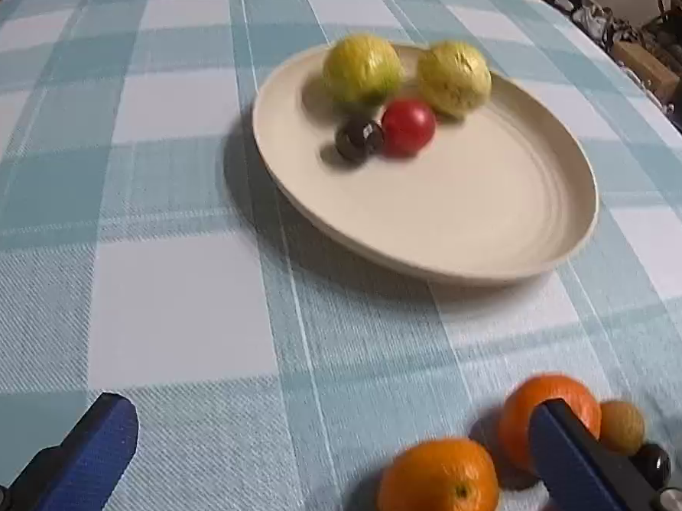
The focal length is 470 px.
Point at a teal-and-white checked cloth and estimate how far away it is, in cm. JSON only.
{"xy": [75, 223], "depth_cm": 20.8}
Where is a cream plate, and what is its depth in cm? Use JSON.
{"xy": [499, 198], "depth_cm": 25.5}
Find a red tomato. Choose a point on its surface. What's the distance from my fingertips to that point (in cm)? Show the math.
Where the fingertips would meet: pixel (332, 385), depth ~ 13.1 cm
Red tomato: pixel (410, 123), depth ~ 24.6 cm
Forward = object depth - fingertip depth = 24.6 - 13.1 = 11.5 cm
Right of the fingertips ~ 4.2 cm
Down from the fingertips ~ -11.0 cm
Distance = sqrt(forward**2 + right**2 + down**2) = sqrt(11.5**2 + 4.2**2 + (-11.0)**2) = 16.5 cm
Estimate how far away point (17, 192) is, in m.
0.21
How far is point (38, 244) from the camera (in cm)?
19.7
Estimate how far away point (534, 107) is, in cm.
28.6
